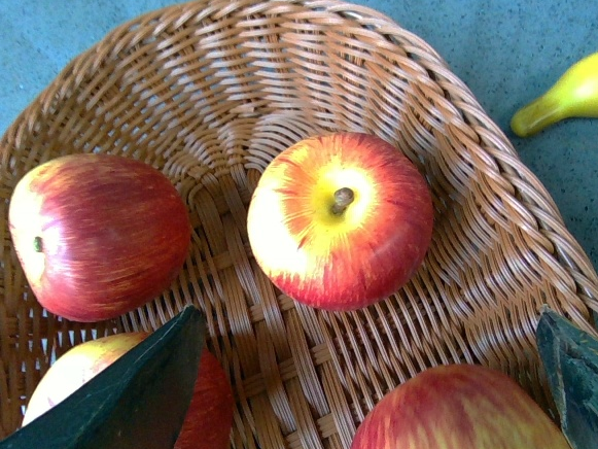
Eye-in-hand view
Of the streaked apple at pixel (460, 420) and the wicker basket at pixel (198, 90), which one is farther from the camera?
The wicker basket
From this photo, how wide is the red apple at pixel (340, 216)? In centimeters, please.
6.9 centimeters
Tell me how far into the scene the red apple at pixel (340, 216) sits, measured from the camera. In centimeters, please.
14.2 centimeters
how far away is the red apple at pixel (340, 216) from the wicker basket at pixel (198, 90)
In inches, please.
6.0 inches
